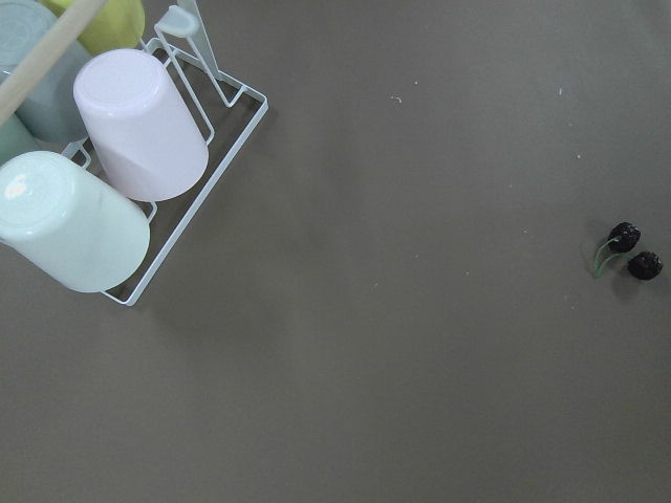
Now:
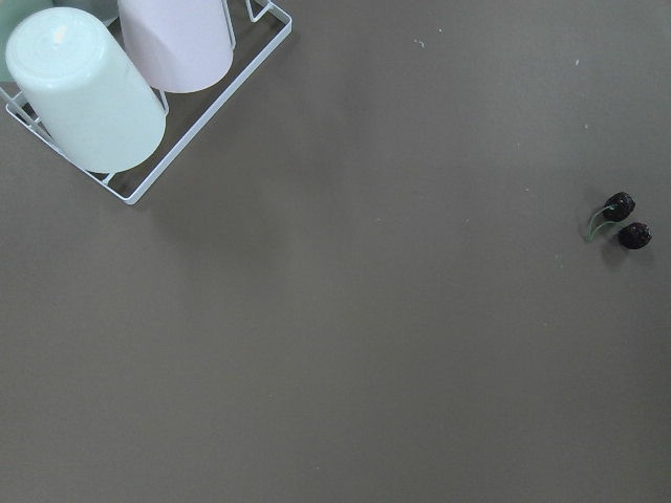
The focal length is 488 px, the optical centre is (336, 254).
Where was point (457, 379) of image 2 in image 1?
[477, 441]
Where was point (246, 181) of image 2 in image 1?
[241, 265]
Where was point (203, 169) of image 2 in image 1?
[197, 259]
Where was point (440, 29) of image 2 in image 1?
[416, 82]
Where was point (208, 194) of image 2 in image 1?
[204, 284]
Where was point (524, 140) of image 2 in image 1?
[516, 182]
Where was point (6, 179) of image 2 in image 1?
[11, 297]
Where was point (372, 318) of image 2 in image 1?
[382, 387]
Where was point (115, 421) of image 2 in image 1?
out of view
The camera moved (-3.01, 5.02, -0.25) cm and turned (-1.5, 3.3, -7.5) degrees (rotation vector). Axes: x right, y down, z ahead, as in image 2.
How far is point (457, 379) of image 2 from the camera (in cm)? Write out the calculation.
Match in image 1: (477, 441)
Lens distortion: small
With the camera's turn undone = (477, 441) rotated by (1.5, -3.3, 7.5) degrees = (422, 439)
Shift in y = 439 - 379 = 60 px
Pixels from centre = 439 - 254 = 185 px
Depth = (focal length × move down - pixels from centre × move ahead) / shift = (488 × 5.02 - 185 × (-0.25)) / 60 = (2449.76 - (-46.25)) / 60 = 2496.01 / 60 = 41.6 cm
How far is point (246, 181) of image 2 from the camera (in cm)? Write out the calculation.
Match in image 1: (241, 265)
Lens distortion: small
With the camera's turn undone = (241, 265) rotated by (1.5, -3.3, 7.5) degrees = (212, 238)
Shift in y = 238 - 181 = 57 px
Pixels from centre = 238 - 254 = -16 px
Depth = (focal length × move down - pixels from centre × move ahead) / shift = (488 × 5.02 - (-16) × (-0.25)) / 57 = (2449.76 - 4) / 57 = 2445.76 / 57 = 42.9 cm
